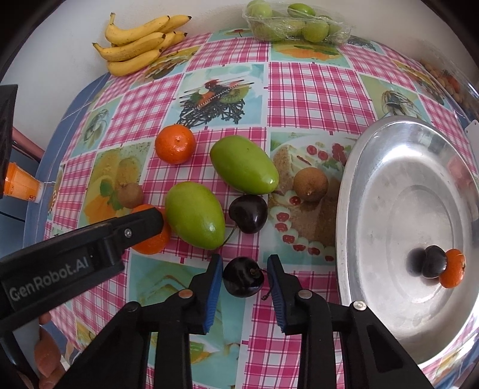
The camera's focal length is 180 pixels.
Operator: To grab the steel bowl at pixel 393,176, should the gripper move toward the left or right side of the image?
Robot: right
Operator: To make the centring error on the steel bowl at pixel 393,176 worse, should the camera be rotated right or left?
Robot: left
